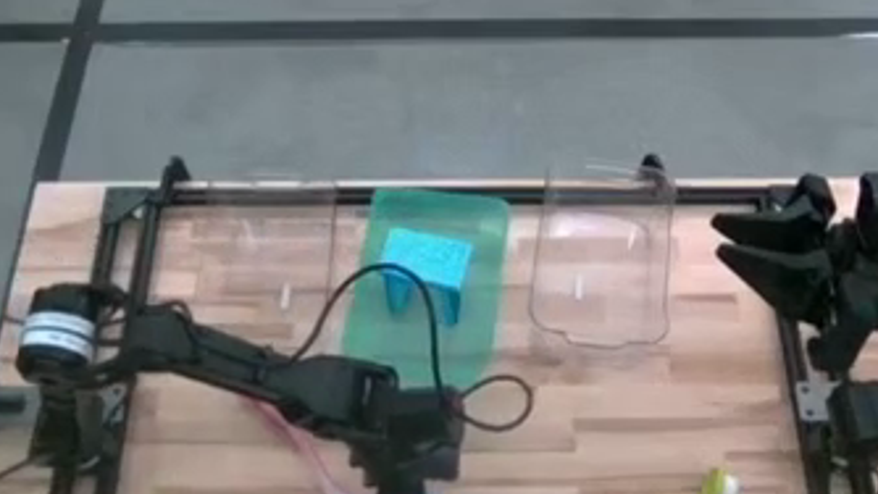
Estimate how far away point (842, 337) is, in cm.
57.0
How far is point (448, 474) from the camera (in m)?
0.903
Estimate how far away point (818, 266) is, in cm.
59.3
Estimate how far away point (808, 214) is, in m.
0.660
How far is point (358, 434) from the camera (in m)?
0.803
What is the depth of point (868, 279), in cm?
61.8
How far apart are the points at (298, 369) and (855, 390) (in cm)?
60.0
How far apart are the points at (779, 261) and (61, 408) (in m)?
0.669
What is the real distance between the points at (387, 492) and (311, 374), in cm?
20.4
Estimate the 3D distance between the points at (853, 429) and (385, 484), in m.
0.511
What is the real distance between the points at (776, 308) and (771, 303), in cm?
0.6
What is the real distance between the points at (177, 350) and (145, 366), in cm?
2.9
